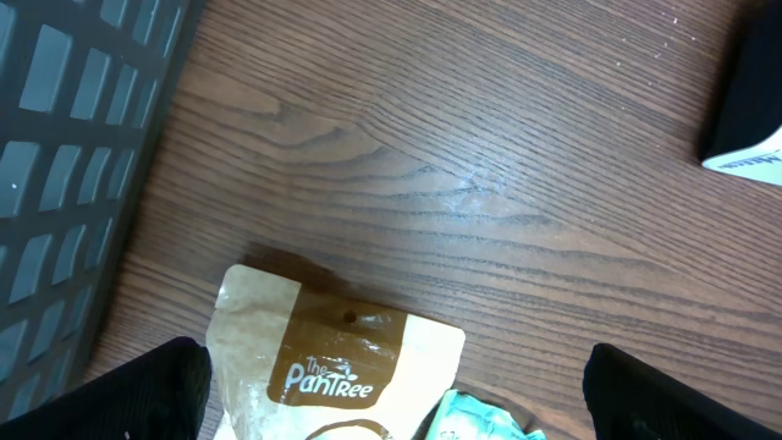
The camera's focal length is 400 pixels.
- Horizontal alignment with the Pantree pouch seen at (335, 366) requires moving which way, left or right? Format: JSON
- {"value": "left"}
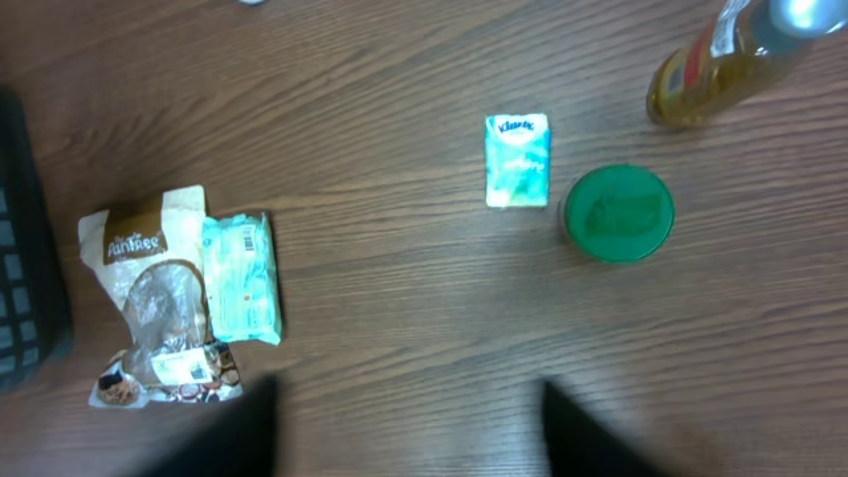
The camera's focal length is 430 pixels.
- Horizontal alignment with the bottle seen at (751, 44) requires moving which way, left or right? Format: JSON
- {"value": "right"}
